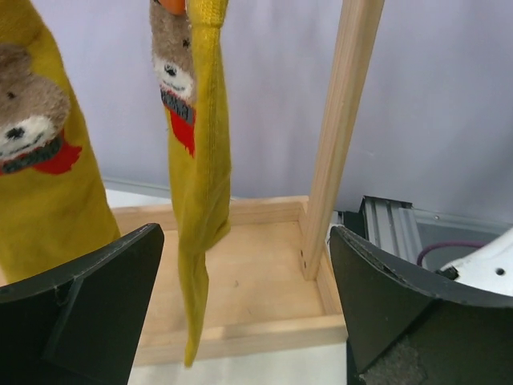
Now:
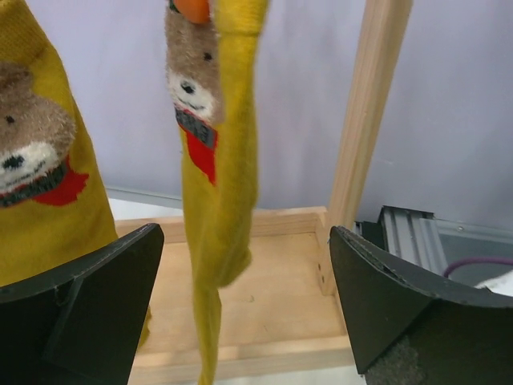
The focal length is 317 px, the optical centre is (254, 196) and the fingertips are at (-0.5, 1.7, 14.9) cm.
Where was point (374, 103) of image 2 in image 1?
[351, 93]
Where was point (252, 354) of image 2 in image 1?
[236, 335]
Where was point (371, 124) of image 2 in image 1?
[348, 114]
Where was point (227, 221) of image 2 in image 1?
[202, 186]
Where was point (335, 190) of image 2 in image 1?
[316, 179]
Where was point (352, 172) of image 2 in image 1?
[331, 160]
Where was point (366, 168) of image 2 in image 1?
[344, 156]
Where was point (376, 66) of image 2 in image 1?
[352, 57]
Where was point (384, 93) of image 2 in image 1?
[360, 83]
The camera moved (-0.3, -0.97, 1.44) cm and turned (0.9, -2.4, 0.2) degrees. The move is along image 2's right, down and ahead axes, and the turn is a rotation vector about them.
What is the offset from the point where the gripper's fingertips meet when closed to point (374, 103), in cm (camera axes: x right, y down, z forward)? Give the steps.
In image 1: (351, 93)
Lens distortion: small
Without the rotation = (351, 93) rotated by (-0.9, 2.4, -0.2) degrees = (365, 97)
Shift in x = 365 − 374 = -9 px, too small to triangulate
Estimated depth ≈ 26.7 cm
Right of the camera = (x − centre x) × depth ÷ focal length = (374 − 254) × 26.7 ÷ 317 = 10.1 cm
Down from the camera = (y − centre y) × depth ÷ focal length = (103 − 196) × 26.7 ÷ 317 = -7.8 cm
From the fingertips = (right, down, depth) − fingertips = (10.1, -7.8, 26.7) − (-0.5, 1.7, 14.9) = (10.6, -9.5, 11.8) cm
Between the fingers? no
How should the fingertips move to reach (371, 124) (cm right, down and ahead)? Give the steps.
In image 1: (348, 114)
Lens distortion: small
Without the rotation = (348, 114) rotated by (-0.9, 2.4, -0.2) degrees = (362, 118)
Shift in x = 362 − 371 = -9 px, too small to triangulate
Estimated depth ≈ 28.0 cm
Right of the camera = (x − centre x) × depth ÷ focal length = (371 − 254) × 28.0 ÷ 317 = 10.3 cm
Down from the camera = (y − centre y) × depth ÷ focal length = (124 − 196) × 28.0 ÷ 317 = -6.4 cm
From the fingertips = (right, down, depth) − fingertips = (10.3, -6.4, 28.0) − (-0.5, 1.7, 14.9) = (10.8, -8.1, 13.1) cm
Between the fingers? no
